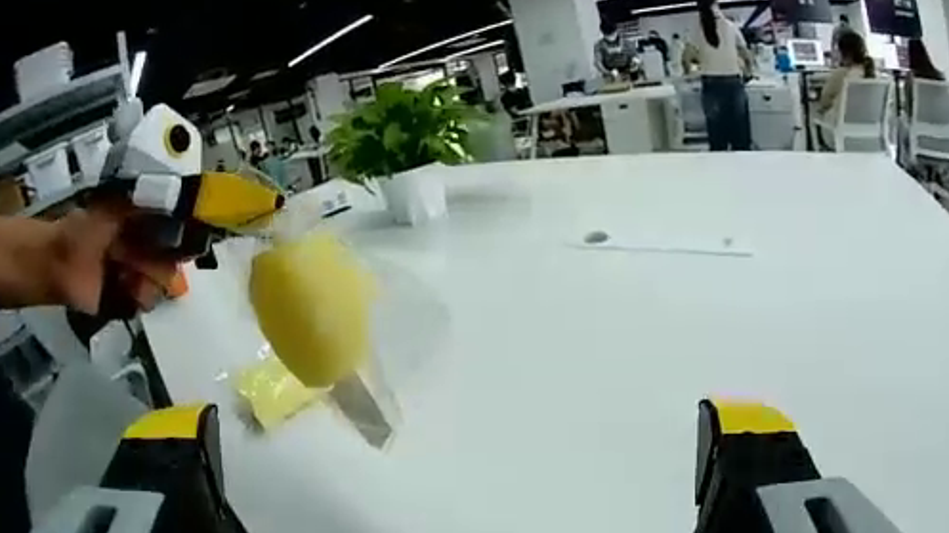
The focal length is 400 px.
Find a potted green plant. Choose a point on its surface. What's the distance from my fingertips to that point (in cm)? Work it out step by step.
Where the fingertips would meet: at (492, 395), depth ≈ 12.8 cm
Potted green plant: at (400, 134), depth ≈ 80.0 cm
Forward = object depth − fingertip depth = 80.0 − 12.8 = 67.2 cm
Right of the fingertips ≈ -13.2 cm
Down from the fingertips ≈ -25.2 cm
Total distance = √(forward² + right² + down²) = √(67.2² + (-13.2)² + (-25.2)²) = 73.0 cm
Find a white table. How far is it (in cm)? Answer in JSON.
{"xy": [648, 354], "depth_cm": 34.5}
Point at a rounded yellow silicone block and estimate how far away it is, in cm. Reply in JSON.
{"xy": [314, 306], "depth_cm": 15.8}
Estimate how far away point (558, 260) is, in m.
0.581
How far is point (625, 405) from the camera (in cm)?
29.5
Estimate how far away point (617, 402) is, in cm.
30.1
